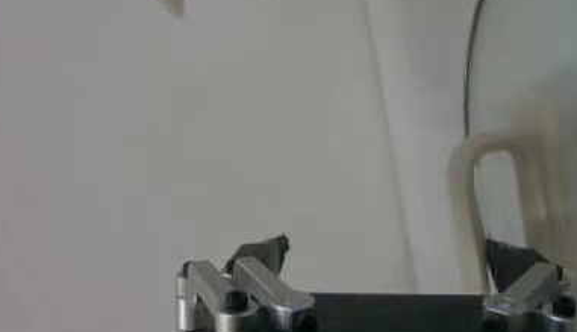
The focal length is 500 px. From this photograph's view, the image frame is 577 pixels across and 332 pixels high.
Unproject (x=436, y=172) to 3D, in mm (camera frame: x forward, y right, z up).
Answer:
(451, 139, -6)

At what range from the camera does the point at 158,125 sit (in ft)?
2.04

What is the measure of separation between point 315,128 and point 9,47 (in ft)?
1.21

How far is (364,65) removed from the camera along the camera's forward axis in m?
0.61

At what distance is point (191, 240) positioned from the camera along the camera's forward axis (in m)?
0.62

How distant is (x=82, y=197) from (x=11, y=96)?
0.471 ft

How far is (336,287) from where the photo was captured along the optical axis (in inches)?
24.27

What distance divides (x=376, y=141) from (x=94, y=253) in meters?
0.35

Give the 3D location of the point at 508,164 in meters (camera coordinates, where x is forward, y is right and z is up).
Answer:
(0.302, 0.140, 0.000)

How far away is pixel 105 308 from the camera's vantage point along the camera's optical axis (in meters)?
0.63

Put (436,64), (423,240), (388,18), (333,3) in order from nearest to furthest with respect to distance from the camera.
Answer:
(436,64)
(388,18)
(423,240)
(333,3)

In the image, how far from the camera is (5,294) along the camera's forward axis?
0.63m

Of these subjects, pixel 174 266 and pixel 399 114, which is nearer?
pixel 399 114

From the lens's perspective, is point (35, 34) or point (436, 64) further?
point (35, 34)

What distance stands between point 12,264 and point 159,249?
0.16 m

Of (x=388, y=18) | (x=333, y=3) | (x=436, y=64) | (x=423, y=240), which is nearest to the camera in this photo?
(x=436, y=64)

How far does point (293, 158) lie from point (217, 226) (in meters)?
0.12

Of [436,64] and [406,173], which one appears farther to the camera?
[406,173]

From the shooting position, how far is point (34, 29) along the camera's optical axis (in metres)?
0.62

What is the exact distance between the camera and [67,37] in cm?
62.4

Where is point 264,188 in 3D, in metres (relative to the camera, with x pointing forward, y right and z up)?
(0.618, -0.026, -0.026)

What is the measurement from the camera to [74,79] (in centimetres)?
62.4

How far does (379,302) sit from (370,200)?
449 millimetres
